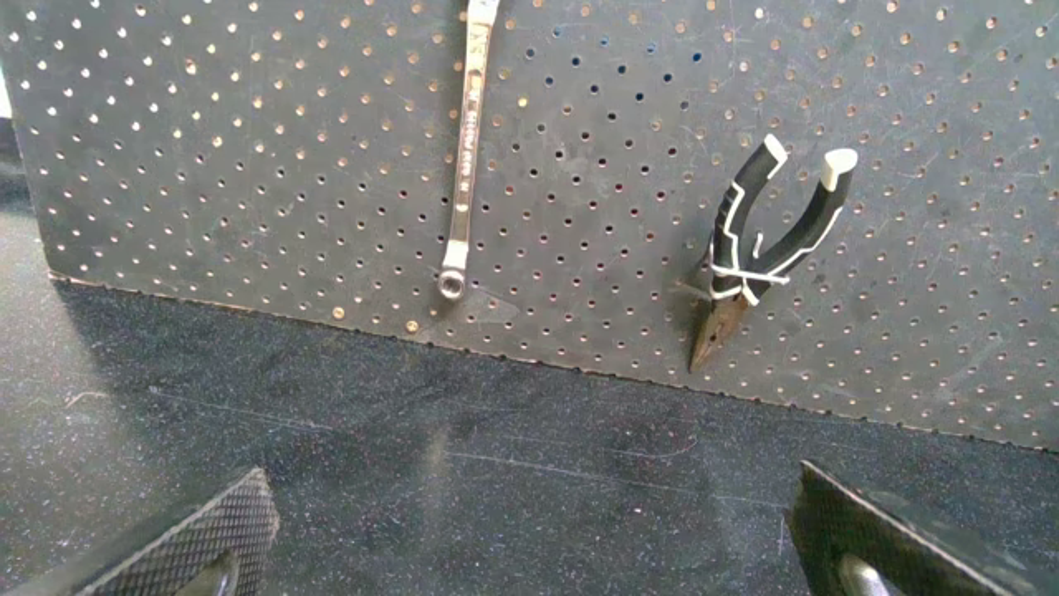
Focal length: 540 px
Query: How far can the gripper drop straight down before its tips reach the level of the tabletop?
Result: About 0.152 m.
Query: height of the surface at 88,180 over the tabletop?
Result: About 0.077 m.
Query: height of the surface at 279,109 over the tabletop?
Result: About 0.141 m.
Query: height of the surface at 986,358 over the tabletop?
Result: About 0.062 m.
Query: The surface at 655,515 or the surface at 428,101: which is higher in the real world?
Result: The surface at 428,101.
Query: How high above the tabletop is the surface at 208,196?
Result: About 0.080 m.
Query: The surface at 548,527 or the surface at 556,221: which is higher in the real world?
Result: The surface at 556,221.
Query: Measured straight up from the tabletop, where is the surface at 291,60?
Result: About 0.170 m.
